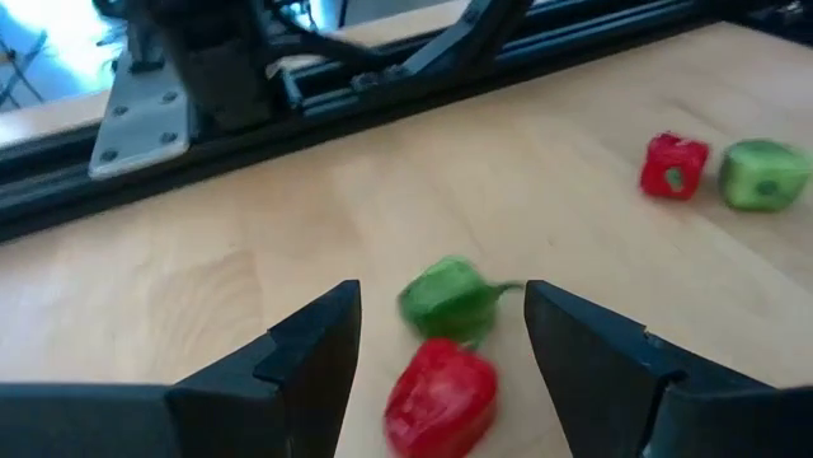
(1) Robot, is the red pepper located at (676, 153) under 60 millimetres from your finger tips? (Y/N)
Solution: N
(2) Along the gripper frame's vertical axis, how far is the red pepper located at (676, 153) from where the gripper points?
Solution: up 28 millimetres
